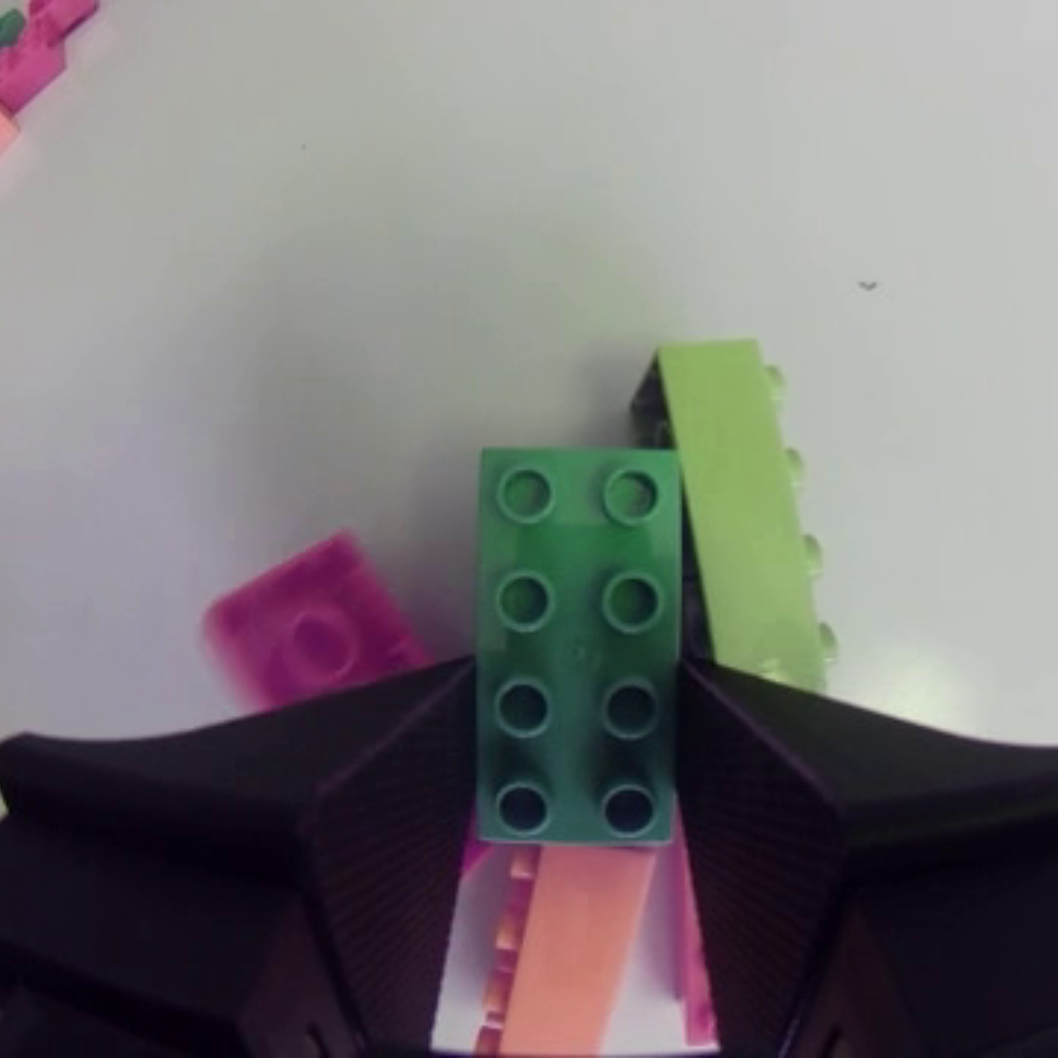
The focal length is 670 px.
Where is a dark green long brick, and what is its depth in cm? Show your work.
Position in the image: (583, 639)
Opposite edges: (477, 646), (683, 646)
Span in pixels = 683 - 477 = 206 px
Real span ≈ 3.2 cm
Depth = focal length × real span / span in pixels = 670 × 3.2 / 206 = 10.4 cm
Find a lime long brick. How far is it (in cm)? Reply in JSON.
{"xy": [747, 504], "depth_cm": 10.7}
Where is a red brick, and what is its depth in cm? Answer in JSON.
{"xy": [318, 624], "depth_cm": 11.8}
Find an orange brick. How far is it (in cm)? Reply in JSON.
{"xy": [568, 938], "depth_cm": 9.8}
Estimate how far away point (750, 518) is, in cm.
10.7
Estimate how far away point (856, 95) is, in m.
0.157
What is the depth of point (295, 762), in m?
0.053
